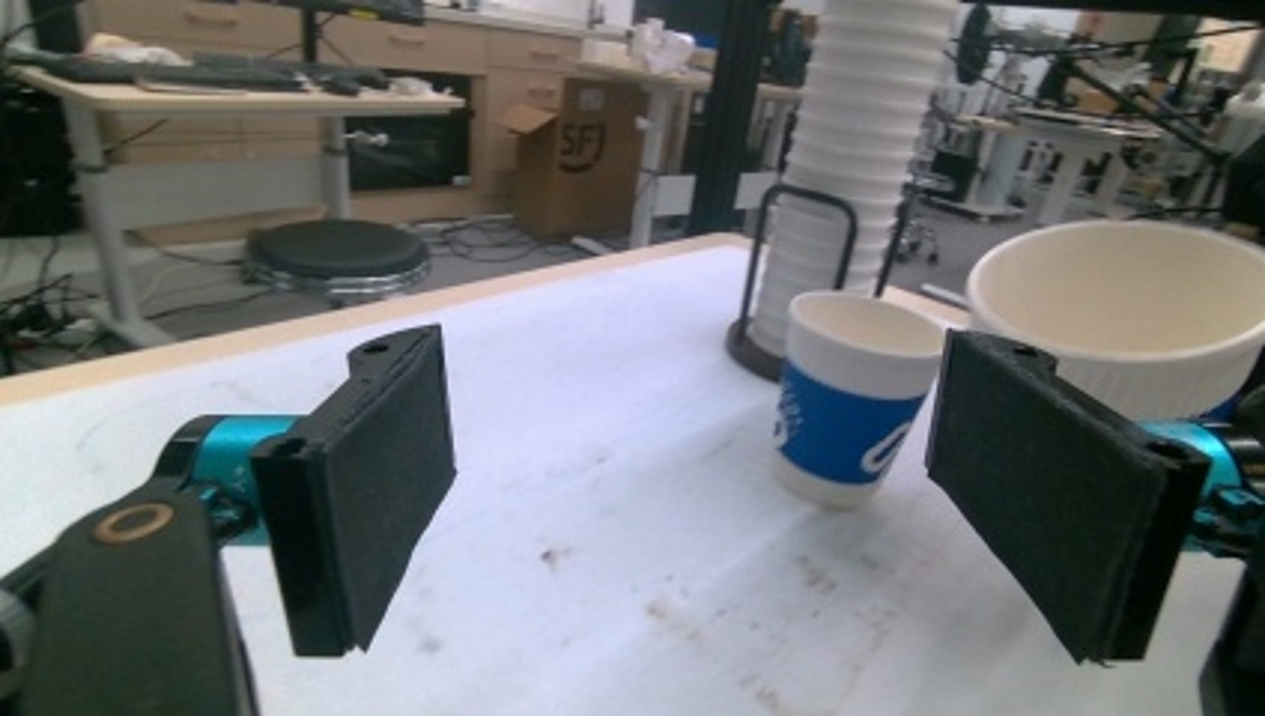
Question: If this photo were mirrored left to right, would the cup end up on the left half?
Answer: Yes

Question: Is a rightward sweep from the image centre the one that risks meeting the cup?
Answer: Yes

